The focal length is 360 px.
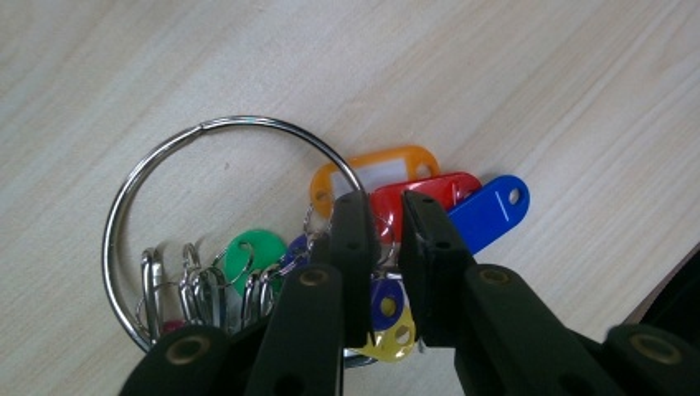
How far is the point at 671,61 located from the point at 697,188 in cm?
5.6

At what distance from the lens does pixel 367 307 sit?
0.258ft

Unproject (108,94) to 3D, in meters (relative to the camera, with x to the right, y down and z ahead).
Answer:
(-0.078, -0.034, 0.115)

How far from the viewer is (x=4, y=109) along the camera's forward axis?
11.1cm

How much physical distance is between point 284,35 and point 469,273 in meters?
0.097

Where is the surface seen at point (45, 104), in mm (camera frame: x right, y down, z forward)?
(-97, -30, 113)

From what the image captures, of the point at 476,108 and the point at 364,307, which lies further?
the point at 476,108

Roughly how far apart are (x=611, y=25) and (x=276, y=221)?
15.1cm

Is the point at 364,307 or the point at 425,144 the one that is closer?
the point at 364,307

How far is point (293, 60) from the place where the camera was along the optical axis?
123 millimetres

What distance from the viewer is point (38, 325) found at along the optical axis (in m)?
0.120

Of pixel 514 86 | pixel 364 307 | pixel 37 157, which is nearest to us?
pixel 364 307

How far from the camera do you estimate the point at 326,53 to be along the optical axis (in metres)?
0.124

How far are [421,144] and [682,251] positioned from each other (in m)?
0.129

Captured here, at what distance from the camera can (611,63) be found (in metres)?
0.142

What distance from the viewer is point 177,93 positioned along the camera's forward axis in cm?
11.8

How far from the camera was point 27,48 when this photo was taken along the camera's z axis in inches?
4.33
